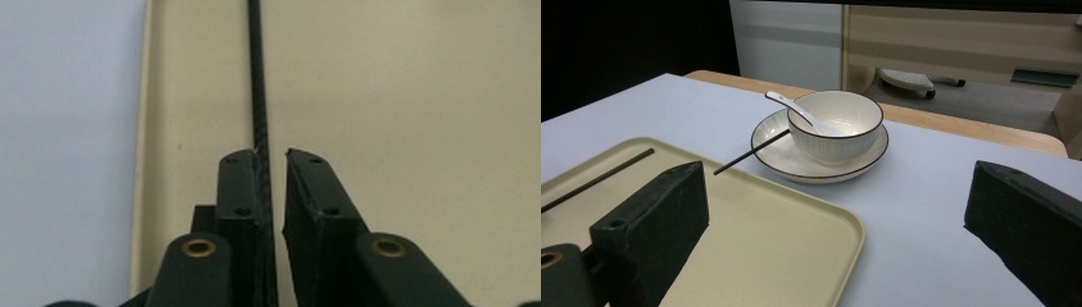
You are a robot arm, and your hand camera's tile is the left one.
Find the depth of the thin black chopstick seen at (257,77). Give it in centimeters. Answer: About 15.5 cm from the camera.
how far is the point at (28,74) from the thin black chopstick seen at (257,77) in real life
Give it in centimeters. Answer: It comes to 9.0 cm.
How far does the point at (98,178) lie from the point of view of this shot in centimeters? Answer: Its depth is about 12.8 cm.
